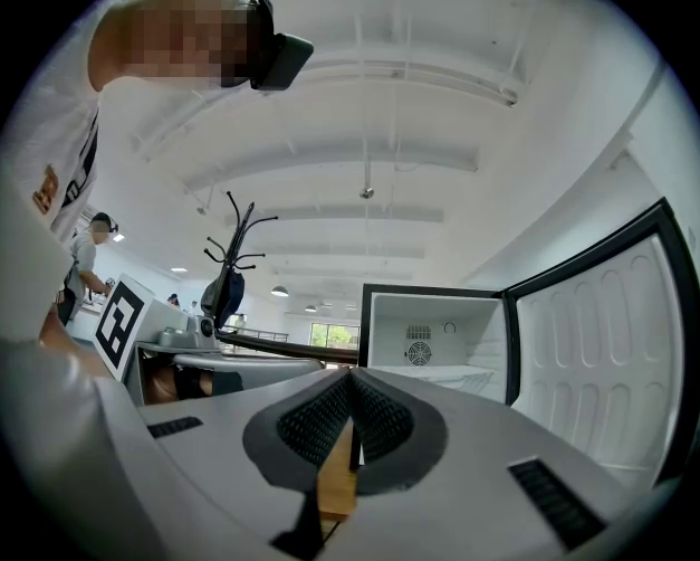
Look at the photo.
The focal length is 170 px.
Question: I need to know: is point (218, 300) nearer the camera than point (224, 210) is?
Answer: Yes

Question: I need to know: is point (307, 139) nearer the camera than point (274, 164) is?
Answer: Yes

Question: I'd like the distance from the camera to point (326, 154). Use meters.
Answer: 2.36 m

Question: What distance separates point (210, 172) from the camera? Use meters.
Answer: 2.43 m

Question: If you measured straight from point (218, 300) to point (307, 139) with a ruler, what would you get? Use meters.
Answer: 2.67 m

